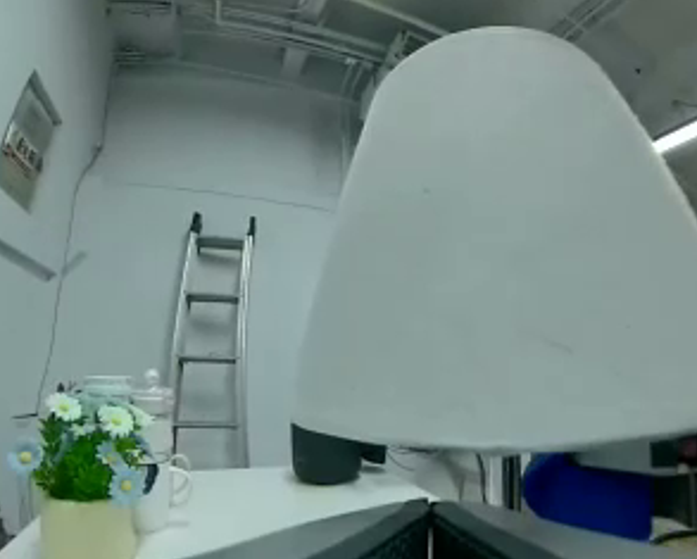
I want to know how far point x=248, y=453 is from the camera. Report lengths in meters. 2.13
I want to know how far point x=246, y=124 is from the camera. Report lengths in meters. 2.66
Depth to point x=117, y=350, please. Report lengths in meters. 2.09
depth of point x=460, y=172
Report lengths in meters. 0.11
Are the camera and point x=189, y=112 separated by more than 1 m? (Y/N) Y
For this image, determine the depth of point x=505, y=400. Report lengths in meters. 0.07
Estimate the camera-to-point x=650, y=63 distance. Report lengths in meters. 2.32
